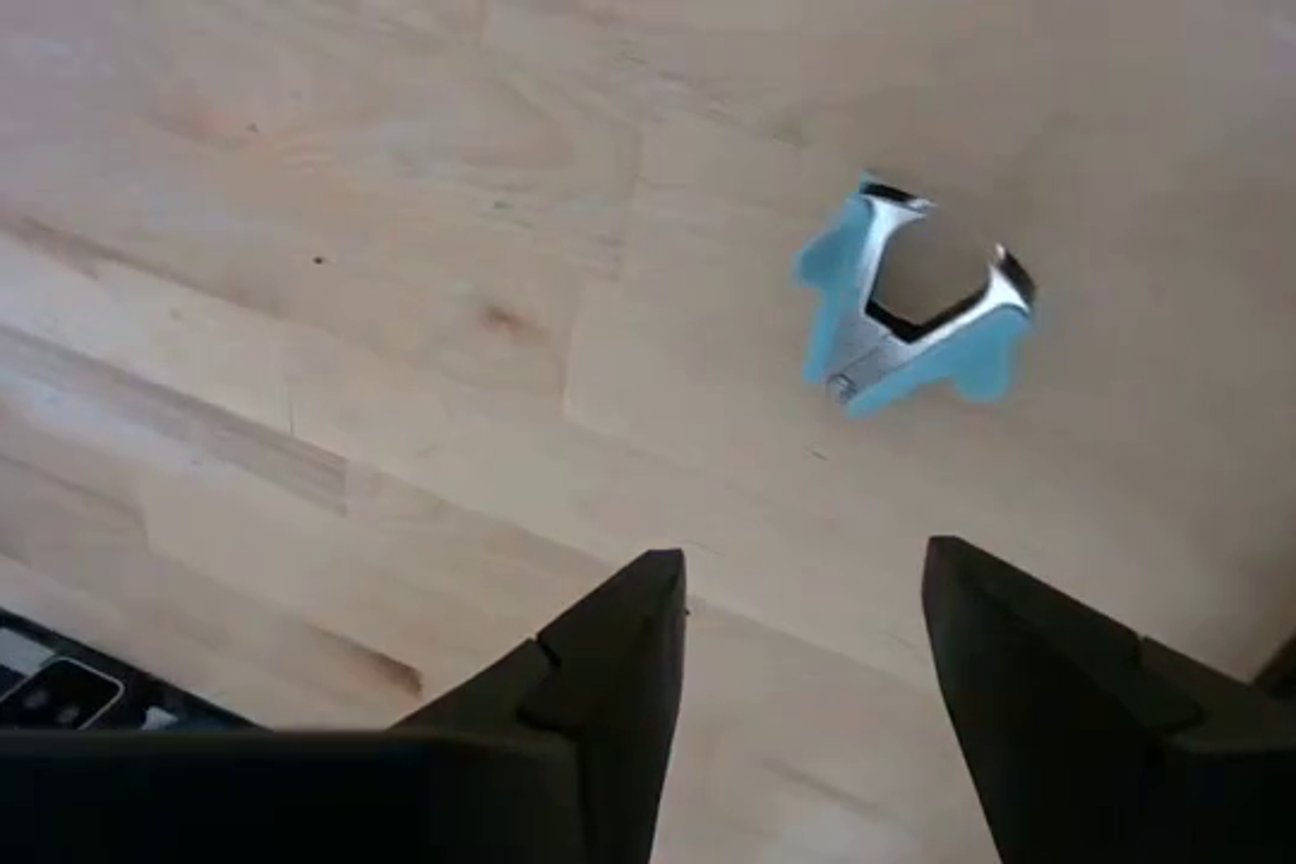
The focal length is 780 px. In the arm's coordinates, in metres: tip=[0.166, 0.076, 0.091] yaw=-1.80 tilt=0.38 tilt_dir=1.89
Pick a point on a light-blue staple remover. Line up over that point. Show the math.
Light-blue staple remover: pixel (860, 308)
Spot straight below the gripper: (888, 353)
Offset right in the image ≈ -0.007 m
Offset up in the image ≈ 0.009 m
Image right, in the arm's axes = (cos(yaw), sin(yaw)) = (cos(-1.80), sin(-1.80)) = (-0.227, -0.974)
Image up, in the arm's axes = (-sin(yaw), cos(yaw)) = (0.974, -0.227)
Move = offset right * image right + offset up * image up = -0.007 * (-0.227, -0.974) + 0.009 * (0.974, -0.227) = (0.010, 0.005) m
Goal = tip + move = (0.166, 0.076) + (0.010, 0.005) = (0.176, 0.081) m
Distance to move = sqrt(0.010^2 + 0.005^2) = 0.011 m
Already lined up (within 0.02 m)? 0.011 < 0.02, so yes
